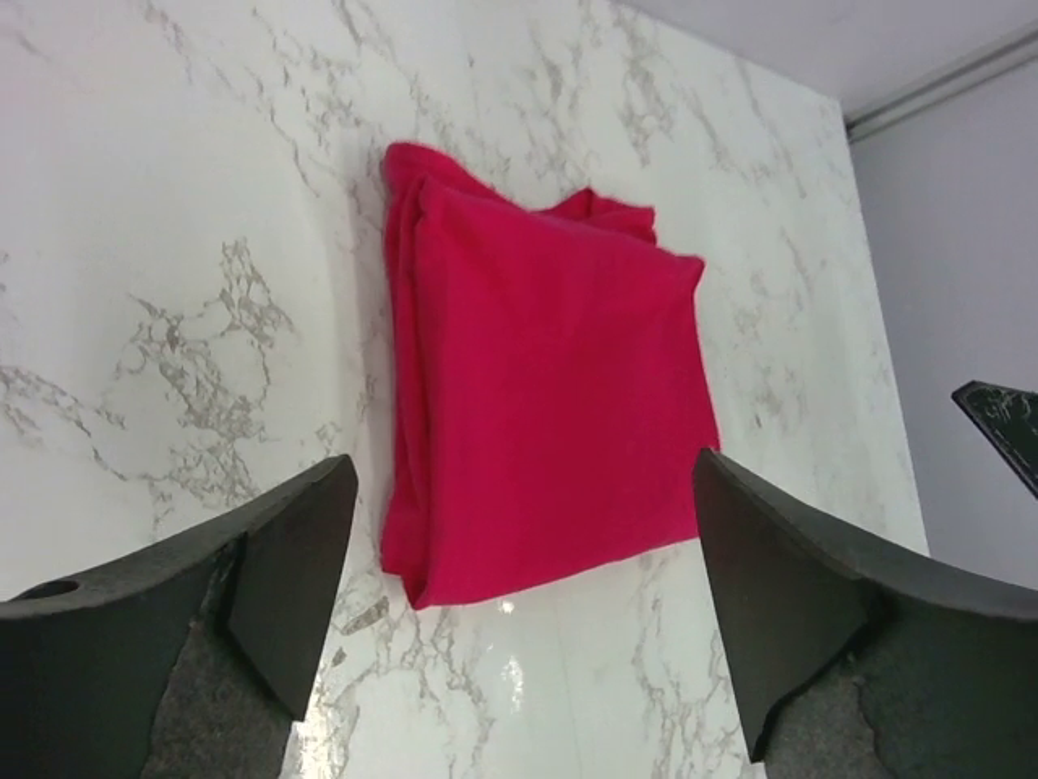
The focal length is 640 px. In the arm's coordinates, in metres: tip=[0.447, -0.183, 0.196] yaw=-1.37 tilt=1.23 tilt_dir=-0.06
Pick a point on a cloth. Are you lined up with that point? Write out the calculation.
Cloth: pixel (557, 414)
Going straight down, the gripper lands at: (294, 517)
Offset right in the picture ≈ 0.138 m
Offset up in the picture ≈ 0.063 m
Picture right, in the arm's axes = (cos(yaw), sin(yaw)) = (cos(-1.37), sin(-1.37)) = (0.199, -0.980)
Picture up, in the arm's axes = (-sin(yaw), cos(yaw)) = (0.980, 0.199)
Move = offset right × picture right + offset up × picture up = 0.138 × (0.199, -0.980) + 0.063 × (0.980, 0.199) = (0.089, -0.123) m
Target = tip + move = (0.447, -0.183) + (0.089, -0.123) = (0.536, -0.306) m
Distance to move = √(0.089² + (-0.123)²) = 0.152 m
Lined up (within 0.02 m)? 0.152 ≥ 0.02, so no
